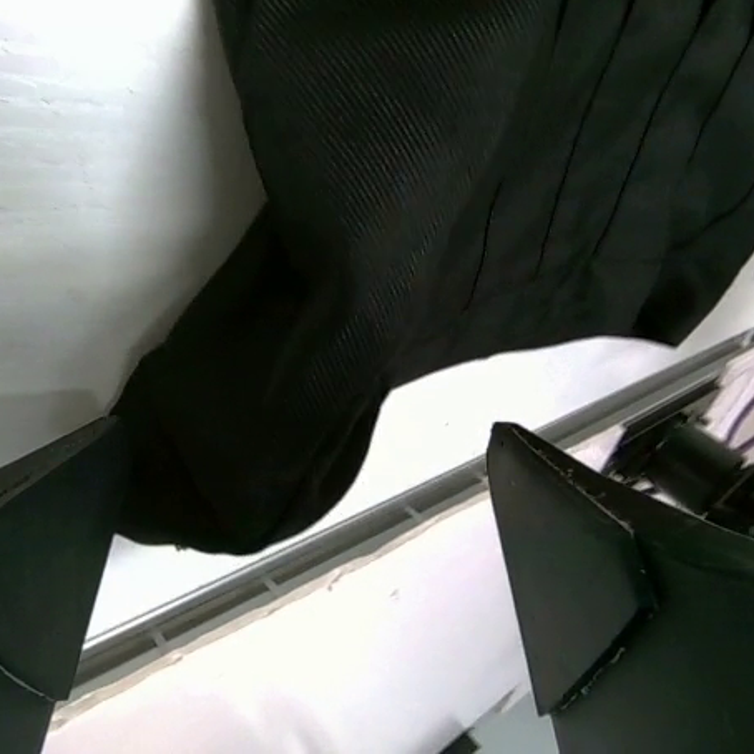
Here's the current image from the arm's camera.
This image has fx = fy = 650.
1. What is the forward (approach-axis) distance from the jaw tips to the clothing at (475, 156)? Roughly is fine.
0.04 m
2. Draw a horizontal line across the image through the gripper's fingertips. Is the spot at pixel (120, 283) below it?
No
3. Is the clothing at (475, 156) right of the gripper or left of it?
Right
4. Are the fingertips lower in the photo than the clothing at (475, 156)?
Yes
